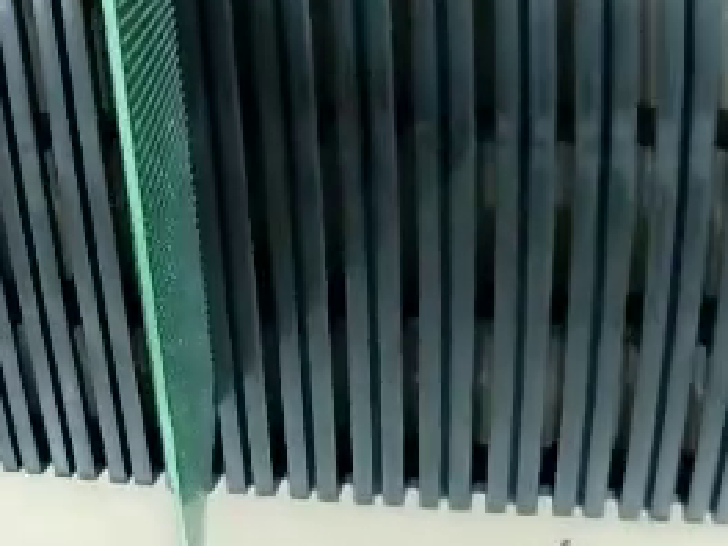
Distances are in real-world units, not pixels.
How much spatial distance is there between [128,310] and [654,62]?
129 millimetres

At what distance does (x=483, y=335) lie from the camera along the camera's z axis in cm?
21.9

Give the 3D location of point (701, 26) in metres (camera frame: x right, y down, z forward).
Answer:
(0.066, -0.048, 0.183)

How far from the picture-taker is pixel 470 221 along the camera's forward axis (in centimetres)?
20.6

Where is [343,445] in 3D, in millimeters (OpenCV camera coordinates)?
(-5, 41, 238)

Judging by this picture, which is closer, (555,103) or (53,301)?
(555,103)

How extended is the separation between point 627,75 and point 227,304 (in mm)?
100

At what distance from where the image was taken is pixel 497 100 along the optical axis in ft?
0.64

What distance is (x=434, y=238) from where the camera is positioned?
0.21 meters

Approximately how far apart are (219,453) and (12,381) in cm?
5.6

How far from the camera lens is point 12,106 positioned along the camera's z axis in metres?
0.21

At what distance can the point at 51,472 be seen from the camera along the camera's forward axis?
10.83 inches

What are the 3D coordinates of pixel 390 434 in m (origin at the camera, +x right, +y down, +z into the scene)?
(0.006, 0.037, 0.229)

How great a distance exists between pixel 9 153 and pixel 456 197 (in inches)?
3.93

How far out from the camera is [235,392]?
0.763 feet

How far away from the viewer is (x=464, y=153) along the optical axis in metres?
0.20

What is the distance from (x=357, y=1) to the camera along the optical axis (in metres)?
0.19

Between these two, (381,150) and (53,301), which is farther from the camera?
(53,301)

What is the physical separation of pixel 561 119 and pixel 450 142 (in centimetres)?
2.3

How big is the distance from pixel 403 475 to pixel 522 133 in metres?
0.09
